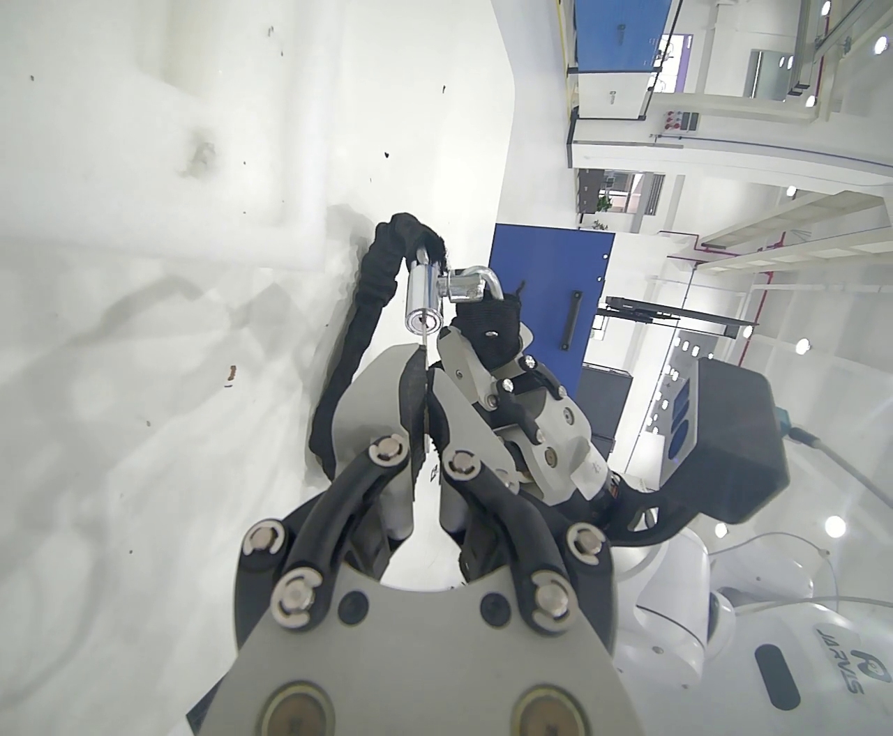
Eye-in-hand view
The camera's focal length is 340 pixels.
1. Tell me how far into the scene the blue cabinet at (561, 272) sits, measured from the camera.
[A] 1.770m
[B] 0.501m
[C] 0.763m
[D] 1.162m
C
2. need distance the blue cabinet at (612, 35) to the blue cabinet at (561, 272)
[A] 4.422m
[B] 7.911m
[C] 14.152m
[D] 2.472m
A
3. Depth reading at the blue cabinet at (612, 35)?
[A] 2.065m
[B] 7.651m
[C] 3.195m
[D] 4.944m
C
